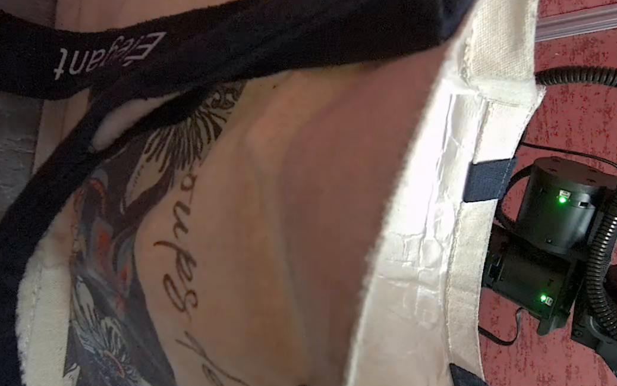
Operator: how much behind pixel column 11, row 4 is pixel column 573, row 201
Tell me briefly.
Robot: 9.6 centimeters.
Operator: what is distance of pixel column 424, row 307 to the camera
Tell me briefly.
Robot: About 29.5 centimeters.
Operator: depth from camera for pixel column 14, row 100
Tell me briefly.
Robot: About 22.0 centimeters.
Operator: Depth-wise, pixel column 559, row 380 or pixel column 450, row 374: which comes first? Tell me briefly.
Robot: Looks like pixel column 450, row 374.
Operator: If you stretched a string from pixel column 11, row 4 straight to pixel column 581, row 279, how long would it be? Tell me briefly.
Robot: About 44.3 centimeters.
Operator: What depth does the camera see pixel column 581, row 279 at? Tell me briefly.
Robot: 33.5 centimeters, roughly.
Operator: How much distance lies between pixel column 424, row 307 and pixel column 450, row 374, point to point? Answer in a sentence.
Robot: My estimate is 4.6 centimeters.
